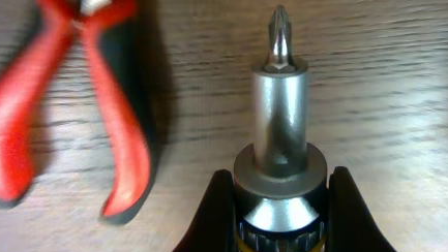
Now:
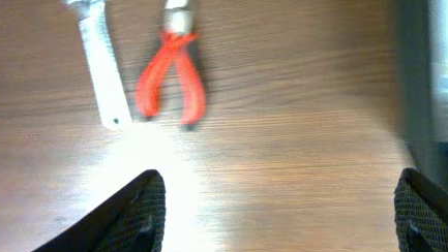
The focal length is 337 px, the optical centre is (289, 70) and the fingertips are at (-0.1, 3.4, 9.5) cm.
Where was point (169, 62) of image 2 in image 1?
[59, 69]
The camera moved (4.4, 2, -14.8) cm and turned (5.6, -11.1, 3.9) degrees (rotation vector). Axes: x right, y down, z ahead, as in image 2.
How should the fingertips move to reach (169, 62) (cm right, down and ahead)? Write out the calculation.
In image 1: (59, 69)
Lens distortion: small
With the camera's turn undone = (59, 69) rotated by (-5.6, 11.1, -3.9) degrees = (145, 113)
Disparity in y = 113 - 62 = 51 px
Pixels from centre = 113 - 70 = 43 px
Depth = (focal length * move down - pixels from centre * move ahead) / disparity = (337 * 2 - 43 * (-14.8)) / 51 = (674 - (-636.4)) / 51 = 1310.4 / 51 = 25.7 cm
Right of the camera = (x - centre x) * depth / focal length = (169 - 289) * 25.7 / 337 = -9.2 cm
Down from the camera = (y - centre y) * depth / focal length = (62 - 70) * 25.7 / 337 = -0.6 cm
Offset = (right, down, depth) - fingertips = (-9.2, -0.6, 25.7) - (-0.1, 3.4, 9.5) = (-9.1, -4.0, 16.2) cm
Would closing now pinch that exact spot? no
